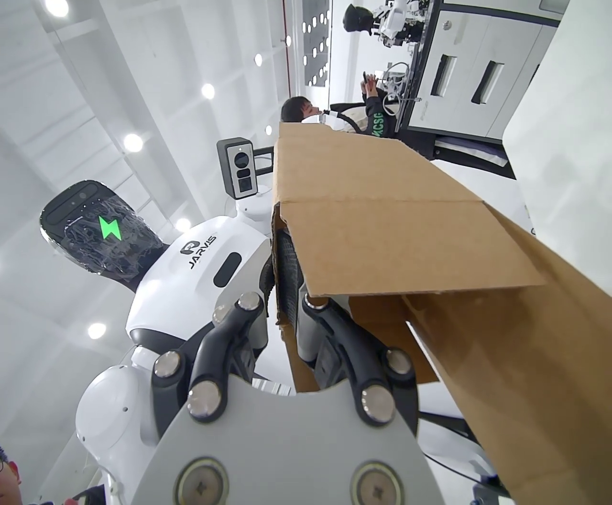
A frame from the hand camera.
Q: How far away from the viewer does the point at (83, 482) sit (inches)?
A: 107.9 in
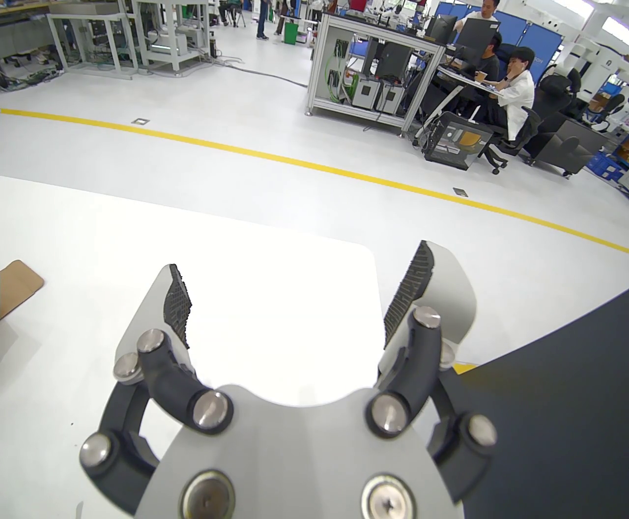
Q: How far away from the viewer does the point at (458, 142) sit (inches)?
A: 90.1 in
